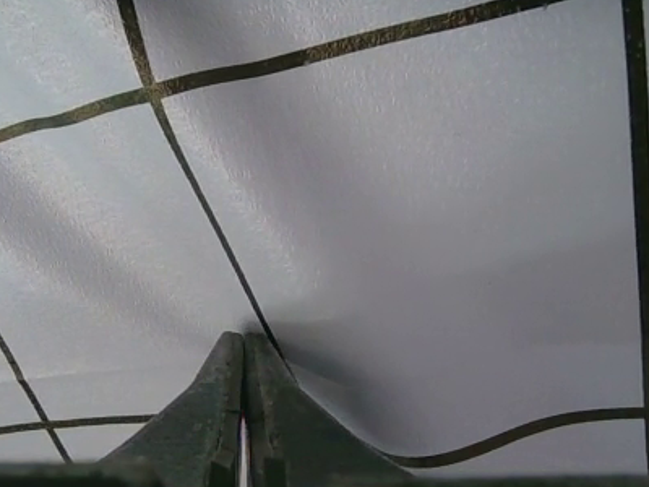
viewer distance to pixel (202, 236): 14 cm
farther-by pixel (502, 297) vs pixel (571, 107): 2 cm
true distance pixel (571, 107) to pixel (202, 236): 8 cm
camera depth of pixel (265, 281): 14 cm
